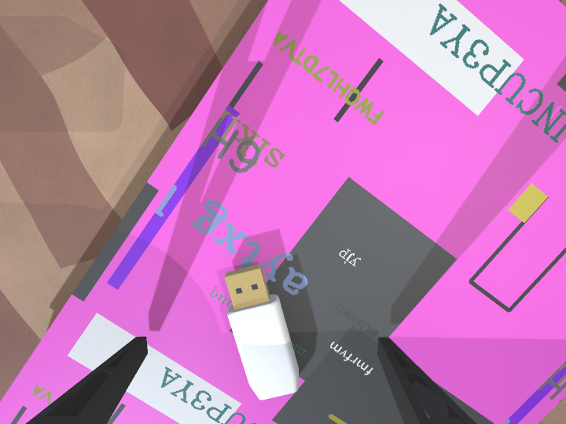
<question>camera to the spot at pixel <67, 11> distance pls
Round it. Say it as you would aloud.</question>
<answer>Thirteen centimetres</answer>
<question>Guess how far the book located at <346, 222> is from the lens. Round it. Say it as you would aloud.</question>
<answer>Twelve centimetres</answer>
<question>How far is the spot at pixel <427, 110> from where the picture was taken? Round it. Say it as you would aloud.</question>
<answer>Eleven centimetres</answer>
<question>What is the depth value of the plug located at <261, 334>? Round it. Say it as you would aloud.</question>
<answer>Twelve centimetres</answer>
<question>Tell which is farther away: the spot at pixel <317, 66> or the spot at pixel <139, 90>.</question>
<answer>The spot at pixel <139, 90></answer>
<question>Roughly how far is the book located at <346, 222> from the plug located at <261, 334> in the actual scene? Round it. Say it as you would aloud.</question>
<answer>Five centimetres</answer>
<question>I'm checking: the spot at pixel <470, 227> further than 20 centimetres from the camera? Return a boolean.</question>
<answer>False</answer>
